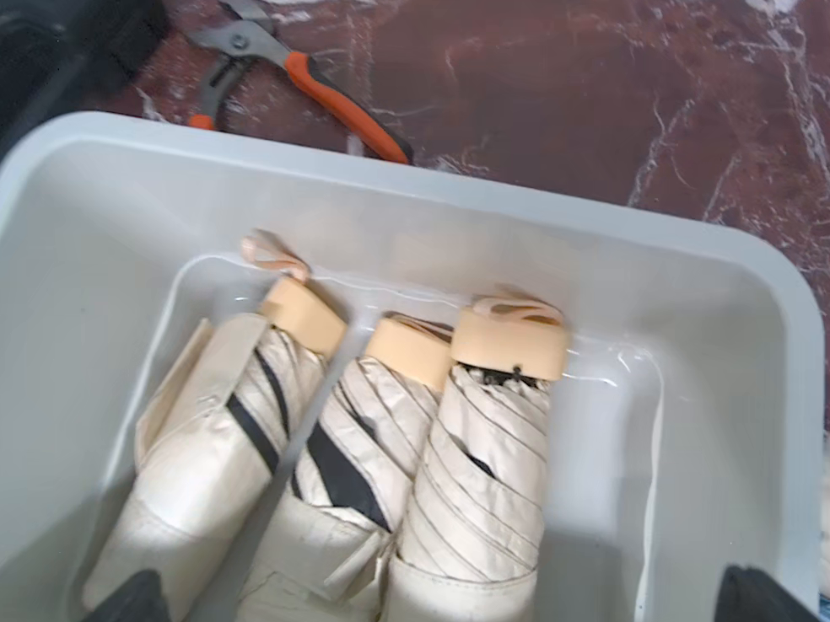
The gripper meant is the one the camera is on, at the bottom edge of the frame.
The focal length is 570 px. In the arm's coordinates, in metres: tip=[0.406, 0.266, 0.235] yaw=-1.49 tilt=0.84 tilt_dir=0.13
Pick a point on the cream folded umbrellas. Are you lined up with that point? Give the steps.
Cream folded umbrellas: pixel (471, 474)
Spot straight below the gripper: (468, 547)
Error right in the picture ≈ 0.002 m
Error up in the picture ≈ 0.027 m
Picture right, in the arm's axes = (cos(yaw), sin(yaw)) = (cos(-1.49), sin(-1.49)) = (0.081, -0.997)
Picture up, in the arm's axes = (-sin(yaw), cos(yaw)) = (0.997, 0.081)
Move = error right × picture right + error up × picture up = 0.002 × (0.081, -0.997) + 0.027 × (0.997, 0.081) = (0.027, 0.000) m
Target = tip + move = (0.406, 0.266) + (0.027, 0.000) = (0.433, 0.266) m
Distance to move = √(0.027² + 0.000²) = 0.027 m
Lined up (within 0.02 m)? 0.027 ≥ 0.02, so no
